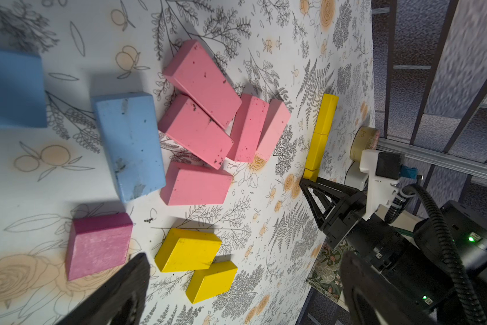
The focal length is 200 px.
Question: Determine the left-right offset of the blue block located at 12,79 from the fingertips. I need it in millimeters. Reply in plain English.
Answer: To be in line with the blue block located at 12,79, the fingertips should slide 90 millimeters to the left.

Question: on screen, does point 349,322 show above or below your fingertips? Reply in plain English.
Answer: In the picture, point 349,322 is below the fingertips.

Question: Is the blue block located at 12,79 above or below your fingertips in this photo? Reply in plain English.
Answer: In the photo, the blue block located at 12,79 is above the fingertips.

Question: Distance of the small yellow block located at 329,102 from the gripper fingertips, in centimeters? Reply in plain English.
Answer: The Euclidean distance from the gripper fingertips to the small yellow block located at 329,102 is 28.0 centimeters.

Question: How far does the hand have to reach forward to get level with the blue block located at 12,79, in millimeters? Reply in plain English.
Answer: Along where the gripper points, the separation between its tips and the blue block located at 12,79 is 17 millimeters.

